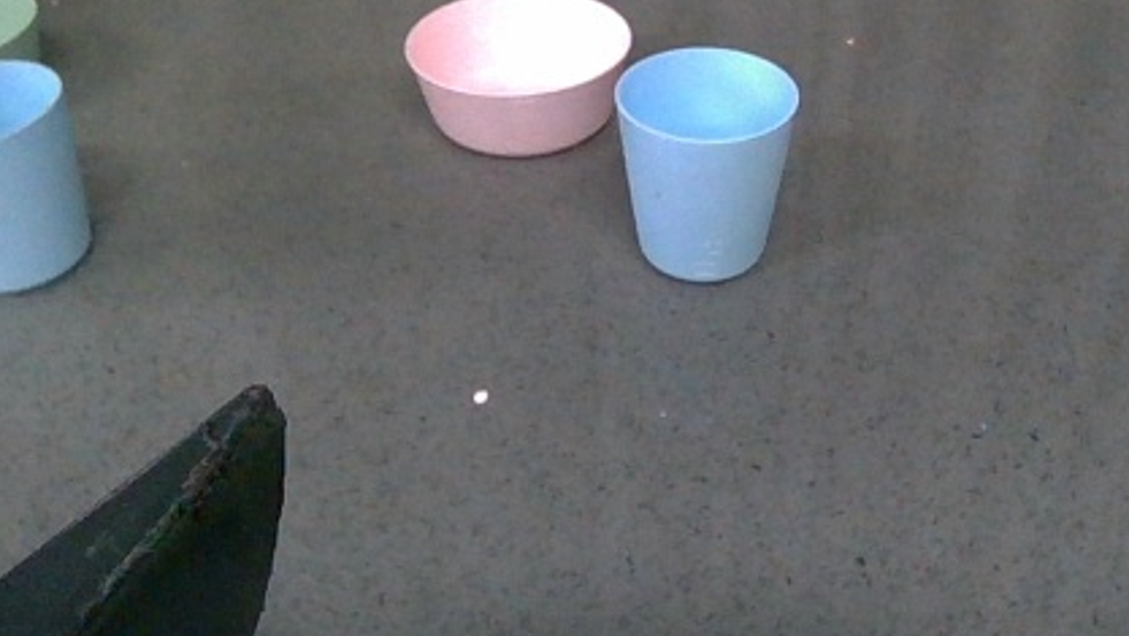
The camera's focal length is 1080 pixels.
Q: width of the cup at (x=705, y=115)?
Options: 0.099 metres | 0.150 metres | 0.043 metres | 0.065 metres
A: 0.065 metres
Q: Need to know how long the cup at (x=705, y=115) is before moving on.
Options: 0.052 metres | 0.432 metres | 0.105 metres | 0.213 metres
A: 0.105 metres
